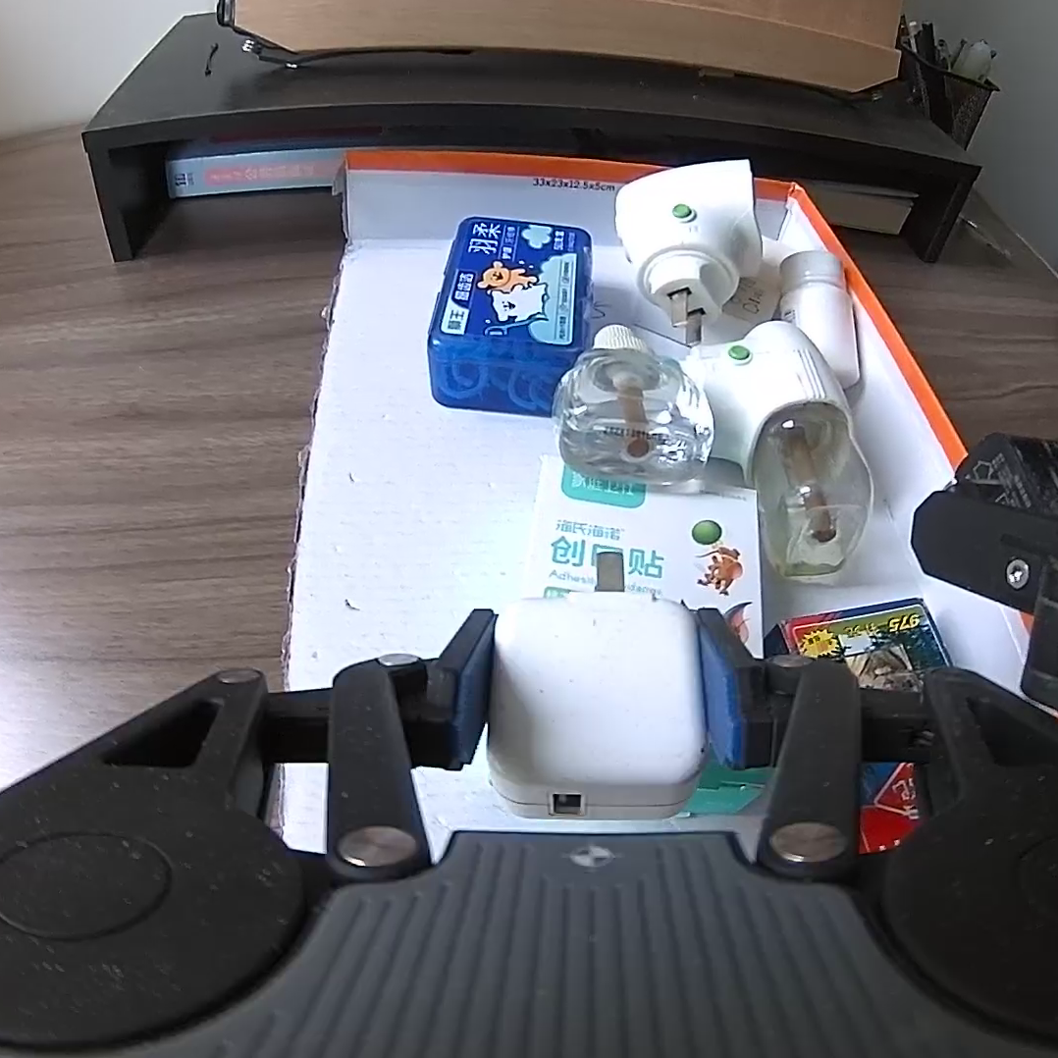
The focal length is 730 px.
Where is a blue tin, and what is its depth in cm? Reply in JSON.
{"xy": [511, 325], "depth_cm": 26.0}
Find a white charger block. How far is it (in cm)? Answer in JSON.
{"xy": [594, 721], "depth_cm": 12.0}
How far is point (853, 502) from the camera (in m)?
0.220
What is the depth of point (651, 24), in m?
0.337
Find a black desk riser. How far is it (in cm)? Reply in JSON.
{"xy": [501, 115], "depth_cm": 30.8}
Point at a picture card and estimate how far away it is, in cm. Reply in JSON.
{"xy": [865, 644], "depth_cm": 21.2}
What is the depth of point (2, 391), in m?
0.241
